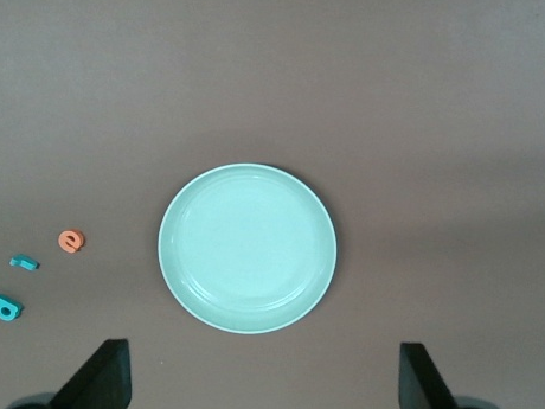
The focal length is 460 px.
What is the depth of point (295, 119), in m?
0.506
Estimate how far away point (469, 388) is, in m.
0.566
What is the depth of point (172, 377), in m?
0.570
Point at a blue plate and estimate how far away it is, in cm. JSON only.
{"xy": [247, 236], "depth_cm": 52.8}
